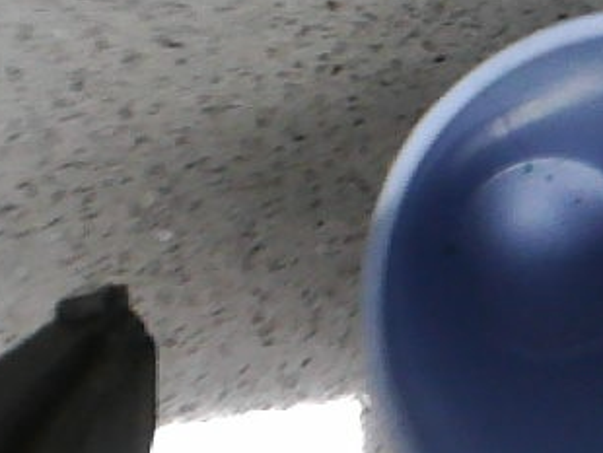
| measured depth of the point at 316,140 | 23.6 centimetres |
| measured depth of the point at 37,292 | 24.5 centimetres |
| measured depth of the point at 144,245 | 24.1 centimetres |
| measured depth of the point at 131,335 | 11.0 centimetres |
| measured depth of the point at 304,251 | 23.6 centimetres |
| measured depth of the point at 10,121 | 24.6 centimetres |
